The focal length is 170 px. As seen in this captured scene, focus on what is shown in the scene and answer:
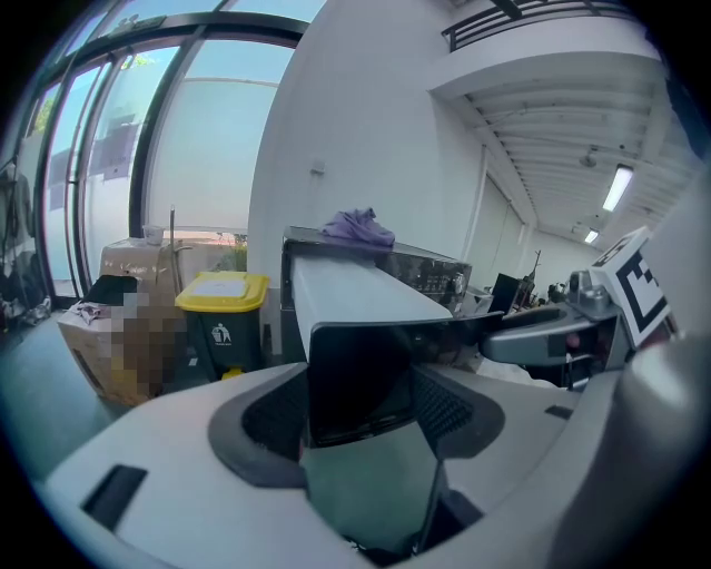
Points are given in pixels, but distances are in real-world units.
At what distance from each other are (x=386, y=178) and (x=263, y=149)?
0.86 m

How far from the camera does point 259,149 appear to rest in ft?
2.32

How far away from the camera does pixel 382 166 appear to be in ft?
3.53

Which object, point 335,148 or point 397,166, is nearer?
point 335,148

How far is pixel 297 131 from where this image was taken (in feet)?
2.50

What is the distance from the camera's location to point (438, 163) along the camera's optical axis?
128.5 centimetres

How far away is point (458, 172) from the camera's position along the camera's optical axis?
1446 millimetres

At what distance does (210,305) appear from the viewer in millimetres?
532

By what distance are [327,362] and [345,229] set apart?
447mm

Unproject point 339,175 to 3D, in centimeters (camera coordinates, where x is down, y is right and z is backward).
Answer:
(-71.4, -10.5, -98.0)

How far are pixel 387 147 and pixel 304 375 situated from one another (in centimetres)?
146.2

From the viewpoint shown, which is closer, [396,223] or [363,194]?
[363,194]

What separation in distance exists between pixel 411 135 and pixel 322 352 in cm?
166.5

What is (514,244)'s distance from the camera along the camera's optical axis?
11.040 ft

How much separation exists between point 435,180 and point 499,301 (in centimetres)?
231.2

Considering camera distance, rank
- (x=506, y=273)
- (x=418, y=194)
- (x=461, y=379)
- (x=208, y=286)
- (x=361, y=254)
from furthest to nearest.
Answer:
(x=506, y=273)
(x=418, y=194)
(x=208, y=286)
(x=361, y=254)
(x=461, y=379)

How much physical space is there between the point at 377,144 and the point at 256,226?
1006 mm

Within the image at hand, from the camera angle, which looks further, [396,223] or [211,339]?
[396,223]

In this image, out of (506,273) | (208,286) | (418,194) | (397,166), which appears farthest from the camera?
(506,273)

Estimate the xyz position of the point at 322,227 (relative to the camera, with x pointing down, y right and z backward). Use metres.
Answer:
(-0.176, -0.104, -0.499)

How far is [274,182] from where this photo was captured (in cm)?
82.8

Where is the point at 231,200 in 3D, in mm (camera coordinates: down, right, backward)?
(-568, -845, -928)

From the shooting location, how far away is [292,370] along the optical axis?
0.08 m
